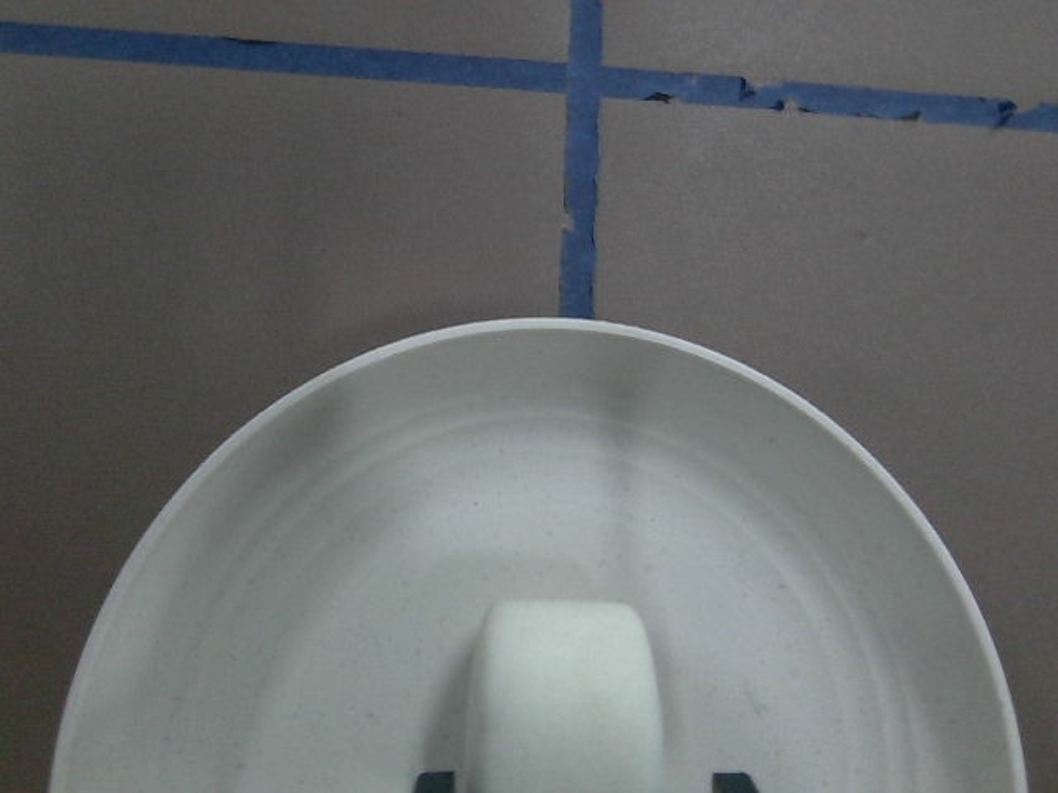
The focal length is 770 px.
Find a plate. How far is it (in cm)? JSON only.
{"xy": [281, 645], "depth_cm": 17.8}
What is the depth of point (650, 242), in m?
0.213
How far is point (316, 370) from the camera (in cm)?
20.0
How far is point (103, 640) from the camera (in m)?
0.157
